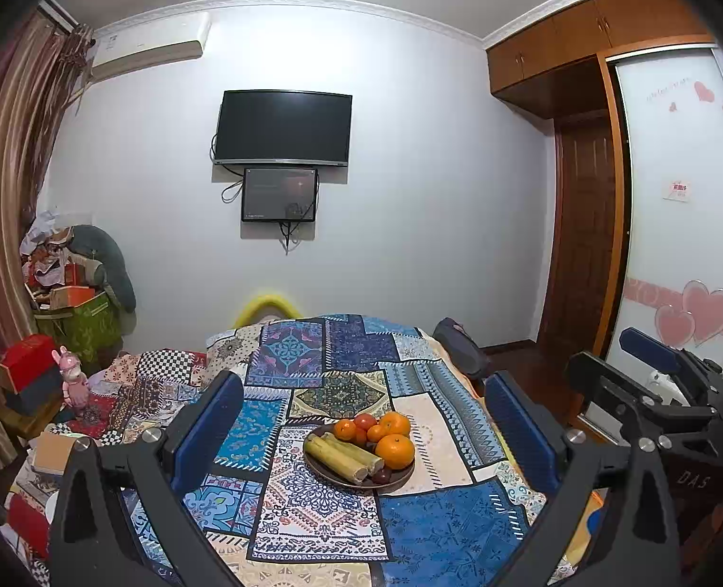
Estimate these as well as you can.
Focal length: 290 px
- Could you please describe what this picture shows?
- The picture shows a room with a patchwork-covered surface holding a plate of fruit, wall-mounted screens, an air conditioner, curtains on the left, a wardrobe with heart designs on the right, and black and blue gripper parts in the foreground.
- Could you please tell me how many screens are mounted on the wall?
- There are two screens mounted on the wall, one above the other.
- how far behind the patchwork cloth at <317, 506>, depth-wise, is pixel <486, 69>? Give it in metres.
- about 1.24 meters
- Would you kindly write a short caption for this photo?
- A plate of fruit rests on a colourful patchwork cloth in a bedroom, framed by black gripper arms.
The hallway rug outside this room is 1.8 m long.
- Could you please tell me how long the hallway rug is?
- The hallway rug is 1.8 m long.
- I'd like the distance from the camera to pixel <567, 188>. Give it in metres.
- about 1.78 meters
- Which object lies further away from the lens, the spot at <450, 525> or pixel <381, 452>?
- pixel <381, 452>
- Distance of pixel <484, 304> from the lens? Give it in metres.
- about 2.04 meters
